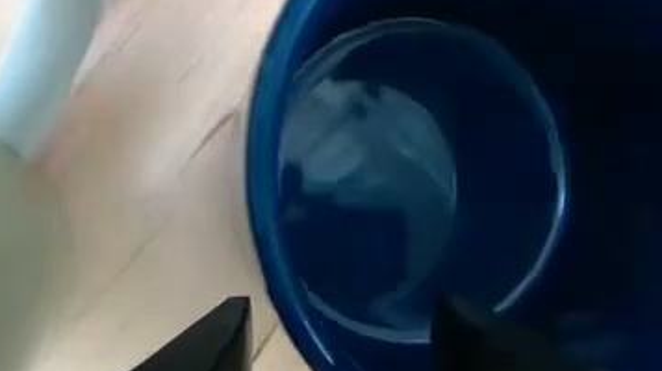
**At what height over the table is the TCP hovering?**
5.9 centimetres.

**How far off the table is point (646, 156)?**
4.2 centimetres.

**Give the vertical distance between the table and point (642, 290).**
4.5 centimetres.

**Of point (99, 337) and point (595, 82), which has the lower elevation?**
Point (99, 337).

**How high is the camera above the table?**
16.5 centimetres.

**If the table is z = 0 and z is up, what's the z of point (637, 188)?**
3.9 centimetres.

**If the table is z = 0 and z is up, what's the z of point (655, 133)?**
4.5 centimetres.

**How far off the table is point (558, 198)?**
1.9 centimetres.

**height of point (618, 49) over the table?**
4.7 centimetres.

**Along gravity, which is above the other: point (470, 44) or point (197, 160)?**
Point (470, 44).

